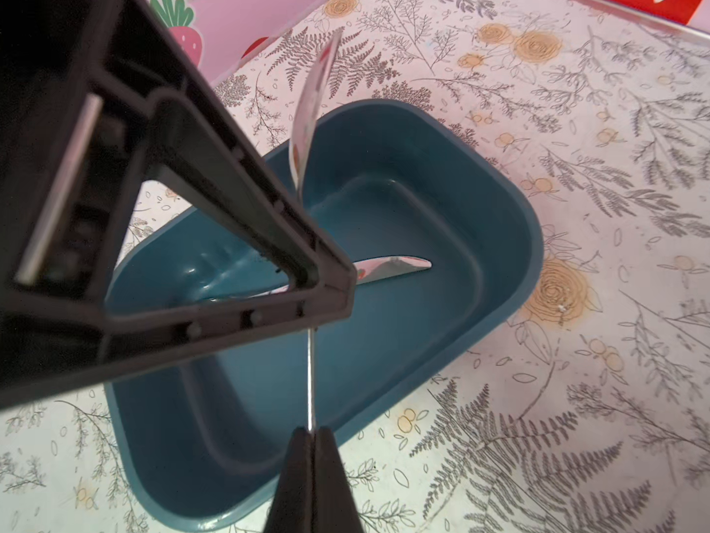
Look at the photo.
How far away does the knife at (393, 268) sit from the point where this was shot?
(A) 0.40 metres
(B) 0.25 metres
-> B
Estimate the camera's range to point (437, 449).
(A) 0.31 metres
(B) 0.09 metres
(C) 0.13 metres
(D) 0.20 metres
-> D
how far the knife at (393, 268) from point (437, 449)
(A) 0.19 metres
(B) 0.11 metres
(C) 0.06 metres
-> B
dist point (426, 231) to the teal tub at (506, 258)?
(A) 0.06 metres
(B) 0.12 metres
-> A
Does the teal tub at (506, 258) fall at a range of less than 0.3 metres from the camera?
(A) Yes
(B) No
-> A
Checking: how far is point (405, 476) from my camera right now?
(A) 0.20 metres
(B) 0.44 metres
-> A
